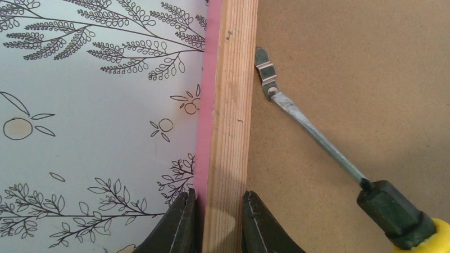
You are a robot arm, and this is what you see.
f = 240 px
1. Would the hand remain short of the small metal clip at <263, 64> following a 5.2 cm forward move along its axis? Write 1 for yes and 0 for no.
0
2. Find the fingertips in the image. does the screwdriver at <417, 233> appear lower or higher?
lower
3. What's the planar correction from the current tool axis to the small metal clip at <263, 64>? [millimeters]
right by 20 mm, then up by 47 mm
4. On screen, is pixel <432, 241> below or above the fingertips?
below
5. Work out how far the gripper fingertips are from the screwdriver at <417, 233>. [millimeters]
approximately 66 mm
